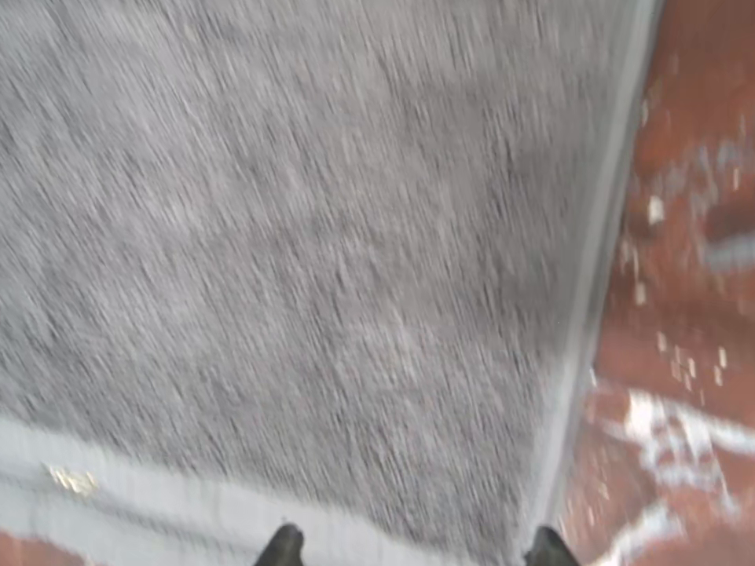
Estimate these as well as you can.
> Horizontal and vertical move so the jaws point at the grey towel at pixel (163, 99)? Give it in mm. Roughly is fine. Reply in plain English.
80mm to the left and 49mm up in the gripper's own frame.
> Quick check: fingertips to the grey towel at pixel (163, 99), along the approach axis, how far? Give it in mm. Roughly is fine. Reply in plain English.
The grey towel at pixel (163, 99) is 120mm ahead.
